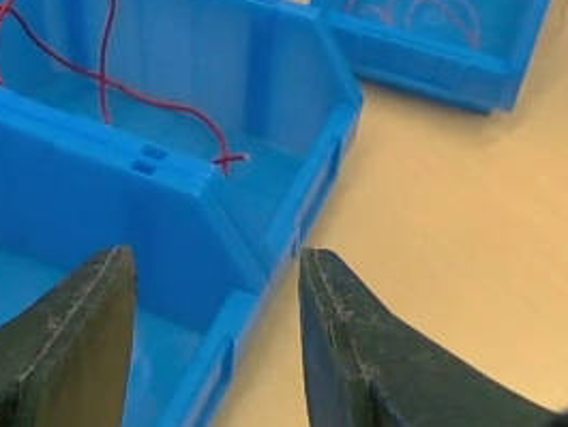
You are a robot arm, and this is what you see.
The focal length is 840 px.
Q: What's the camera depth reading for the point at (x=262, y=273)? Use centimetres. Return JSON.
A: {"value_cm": 42.3}
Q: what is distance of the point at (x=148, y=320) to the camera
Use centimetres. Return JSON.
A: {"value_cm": 46.7}
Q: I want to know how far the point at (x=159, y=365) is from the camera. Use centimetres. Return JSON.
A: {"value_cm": 45.1}
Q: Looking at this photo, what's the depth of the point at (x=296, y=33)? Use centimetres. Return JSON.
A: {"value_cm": 49.0}
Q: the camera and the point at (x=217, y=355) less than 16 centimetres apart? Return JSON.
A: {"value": false}
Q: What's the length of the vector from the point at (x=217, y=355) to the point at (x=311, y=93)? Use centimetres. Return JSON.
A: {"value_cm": 19.2}
